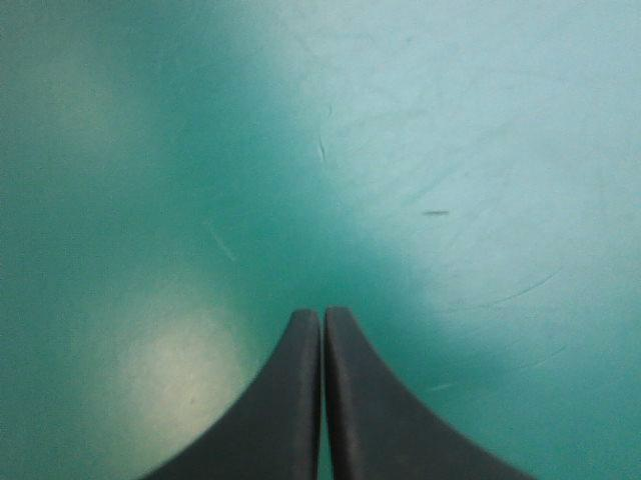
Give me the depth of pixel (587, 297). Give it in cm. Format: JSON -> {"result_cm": 18.3}
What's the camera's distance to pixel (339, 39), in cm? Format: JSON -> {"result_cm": 20.1}
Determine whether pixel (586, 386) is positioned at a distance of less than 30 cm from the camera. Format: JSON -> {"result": true}
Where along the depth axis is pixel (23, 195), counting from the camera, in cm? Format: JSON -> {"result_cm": 21.0}
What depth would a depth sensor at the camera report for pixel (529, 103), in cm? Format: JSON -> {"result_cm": 19.1}
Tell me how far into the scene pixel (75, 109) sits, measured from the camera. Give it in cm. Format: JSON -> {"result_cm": 21.1}
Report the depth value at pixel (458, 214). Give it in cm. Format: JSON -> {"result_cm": 19.0}
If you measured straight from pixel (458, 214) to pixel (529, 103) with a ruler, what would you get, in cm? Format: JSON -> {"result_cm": 5.0}
